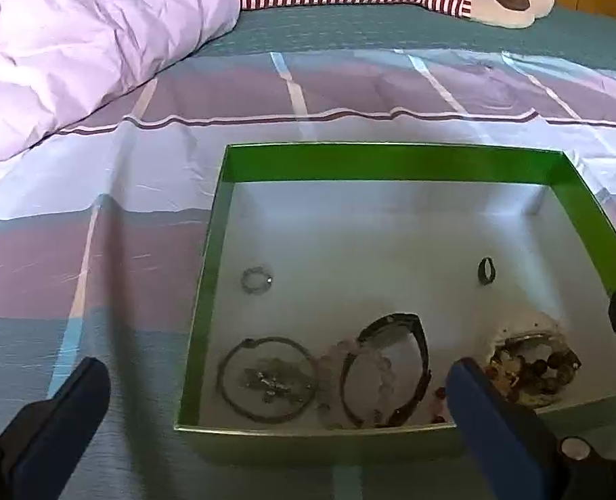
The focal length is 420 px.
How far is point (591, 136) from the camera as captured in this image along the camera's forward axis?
45.4 cm

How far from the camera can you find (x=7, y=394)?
0.739 ft

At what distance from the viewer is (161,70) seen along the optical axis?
553 mm

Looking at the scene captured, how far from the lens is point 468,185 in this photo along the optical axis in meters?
0.316

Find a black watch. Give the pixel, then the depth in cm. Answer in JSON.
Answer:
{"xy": [388, 361], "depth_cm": 25.4}

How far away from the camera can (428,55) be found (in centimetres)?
58.5

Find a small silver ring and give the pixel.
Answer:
[256,278]

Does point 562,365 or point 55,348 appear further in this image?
point 55,348

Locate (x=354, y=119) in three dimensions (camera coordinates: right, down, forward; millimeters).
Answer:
(54, -147, 455)

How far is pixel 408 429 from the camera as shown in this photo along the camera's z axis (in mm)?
157

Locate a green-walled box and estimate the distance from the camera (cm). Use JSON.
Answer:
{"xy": [392, 162], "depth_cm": 30.1}

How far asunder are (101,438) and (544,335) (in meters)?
0.282

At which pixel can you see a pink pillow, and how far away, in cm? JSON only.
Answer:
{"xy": [60, 36], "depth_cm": 41.3}

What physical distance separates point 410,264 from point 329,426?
0.140m

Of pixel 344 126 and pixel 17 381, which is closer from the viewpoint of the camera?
pixel 17 381

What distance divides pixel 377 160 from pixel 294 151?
6.2 cm

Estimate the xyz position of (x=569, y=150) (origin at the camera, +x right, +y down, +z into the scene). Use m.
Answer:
(0.316, -0.116, 0.419)

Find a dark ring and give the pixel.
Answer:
(487, 271)

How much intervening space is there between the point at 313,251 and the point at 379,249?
2.00 inches

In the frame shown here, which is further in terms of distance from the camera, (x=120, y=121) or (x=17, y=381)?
(x=120, y=121)

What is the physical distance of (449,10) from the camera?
2.547ft

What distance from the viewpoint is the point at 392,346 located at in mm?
261
